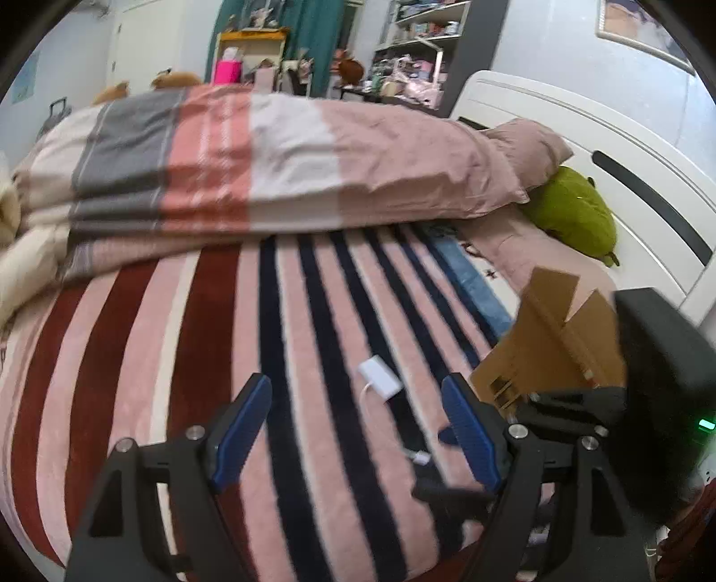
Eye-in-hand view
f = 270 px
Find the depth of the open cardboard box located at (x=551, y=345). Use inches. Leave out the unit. 7.8
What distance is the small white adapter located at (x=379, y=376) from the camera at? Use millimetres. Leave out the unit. 317
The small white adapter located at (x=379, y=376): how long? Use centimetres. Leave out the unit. 5.6
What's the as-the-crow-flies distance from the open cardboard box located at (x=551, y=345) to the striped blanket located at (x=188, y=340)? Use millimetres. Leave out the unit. 396
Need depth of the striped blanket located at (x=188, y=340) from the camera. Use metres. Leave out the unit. 0.296
